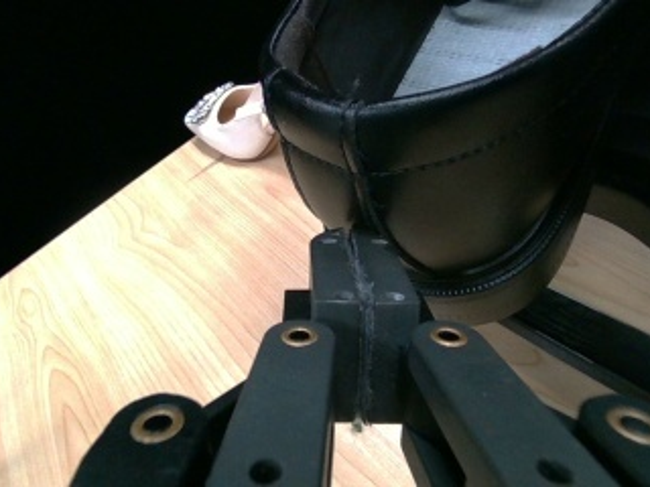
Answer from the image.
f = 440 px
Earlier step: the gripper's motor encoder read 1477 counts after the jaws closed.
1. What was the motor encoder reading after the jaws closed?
1477 counts
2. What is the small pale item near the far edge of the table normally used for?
It is a shoe, which is normally worn on the foot to cover and protect it.
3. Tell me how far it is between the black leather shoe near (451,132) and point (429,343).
0.052 m
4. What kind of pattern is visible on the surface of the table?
The table surface shows a light wood-grain pattern.
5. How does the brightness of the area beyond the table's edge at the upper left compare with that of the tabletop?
The area beyond the table's edge is almost completely black, whereas the tabletop is brightly lit.
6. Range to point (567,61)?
0.095 m
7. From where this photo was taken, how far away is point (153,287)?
0.355 m
